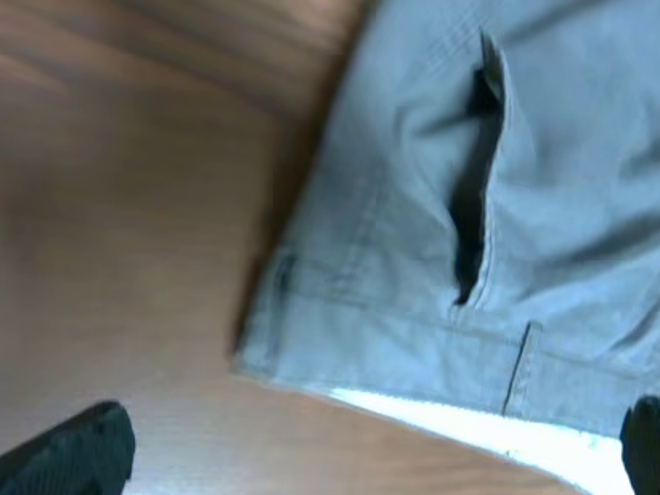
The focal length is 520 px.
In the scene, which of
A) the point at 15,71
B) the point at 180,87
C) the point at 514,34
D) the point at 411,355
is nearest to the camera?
the point at 15,71

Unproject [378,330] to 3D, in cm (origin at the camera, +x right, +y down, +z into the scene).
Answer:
(2.1, 3.5, 21.8)

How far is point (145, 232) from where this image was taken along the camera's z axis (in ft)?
0.63

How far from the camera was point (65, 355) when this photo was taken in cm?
17.8

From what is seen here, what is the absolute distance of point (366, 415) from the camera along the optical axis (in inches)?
8.60

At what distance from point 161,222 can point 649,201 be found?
10.24 inches

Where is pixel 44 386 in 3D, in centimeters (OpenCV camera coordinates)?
(-9.0, 4.4, 17.5)

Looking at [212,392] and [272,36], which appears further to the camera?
[272,36]

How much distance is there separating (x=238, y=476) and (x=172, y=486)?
2.3 cm

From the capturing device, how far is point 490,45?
0.25 metres

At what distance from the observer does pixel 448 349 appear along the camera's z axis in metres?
0.23

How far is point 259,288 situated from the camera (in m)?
0.21

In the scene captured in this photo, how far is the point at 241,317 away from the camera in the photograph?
0.20 meters

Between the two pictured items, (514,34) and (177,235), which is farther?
(514,34)

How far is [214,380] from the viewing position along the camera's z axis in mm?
196

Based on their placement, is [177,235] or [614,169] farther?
[614,169]

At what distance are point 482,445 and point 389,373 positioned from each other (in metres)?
0.06

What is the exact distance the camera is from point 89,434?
0.09 meters

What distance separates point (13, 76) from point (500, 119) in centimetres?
19.9

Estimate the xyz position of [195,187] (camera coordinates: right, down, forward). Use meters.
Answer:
(-0.050, -0.023, 0.200)

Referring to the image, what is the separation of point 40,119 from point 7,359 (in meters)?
0.08

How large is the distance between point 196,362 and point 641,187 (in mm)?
253

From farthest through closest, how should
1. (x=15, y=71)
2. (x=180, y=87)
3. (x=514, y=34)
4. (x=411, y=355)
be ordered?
(x=514, y=34) → (x=411, y=355) → (x=180, y=87) → (x=15, y=71)
